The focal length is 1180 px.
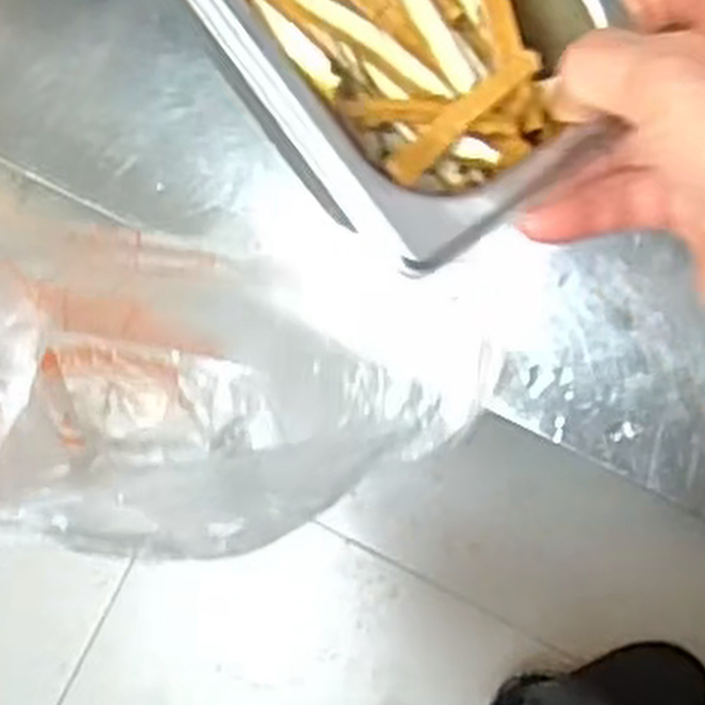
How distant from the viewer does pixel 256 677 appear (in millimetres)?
1341

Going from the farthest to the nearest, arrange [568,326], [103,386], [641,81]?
[568,326] → [103,386] → [641,81]

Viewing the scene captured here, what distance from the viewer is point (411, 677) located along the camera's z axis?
4.347ft

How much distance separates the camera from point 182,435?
48.3 cm

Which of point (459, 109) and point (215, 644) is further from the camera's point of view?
point (215, 644)

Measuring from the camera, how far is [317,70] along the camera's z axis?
13.24 inches

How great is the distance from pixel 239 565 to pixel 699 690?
0.513m

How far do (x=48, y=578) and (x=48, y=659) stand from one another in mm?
95

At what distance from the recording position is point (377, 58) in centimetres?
35.3

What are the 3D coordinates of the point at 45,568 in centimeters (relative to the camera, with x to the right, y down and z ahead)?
(-35.4, 24.9, 133.4)

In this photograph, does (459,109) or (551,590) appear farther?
(551,590)

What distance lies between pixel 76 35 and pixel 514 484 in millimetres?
866

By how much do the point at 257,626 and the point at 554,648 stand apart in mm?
338

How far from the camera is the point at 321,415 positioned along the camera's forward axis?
50.5cm

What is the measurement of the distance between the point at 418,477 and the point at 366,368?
815mm

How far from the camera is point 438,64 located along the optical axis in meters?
0.356

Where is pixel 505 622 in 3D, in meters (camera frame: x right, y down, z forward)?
(0.172, 0.303, 1.327)

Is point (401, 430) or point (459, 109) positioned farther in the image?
point (401, 430)

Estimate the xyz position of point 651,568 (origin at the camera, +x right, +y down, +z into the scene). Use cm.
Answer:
(33.6, 24.3, 134.2)

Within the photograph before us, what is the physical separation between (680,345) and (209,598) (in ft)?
2.964

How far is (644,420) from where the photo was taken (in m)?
0.533

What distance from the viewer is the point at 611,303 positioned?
53.4 centimetres

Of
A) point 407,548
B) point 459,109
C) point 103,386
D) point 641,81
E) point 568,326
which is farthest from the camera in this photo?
point 407,548
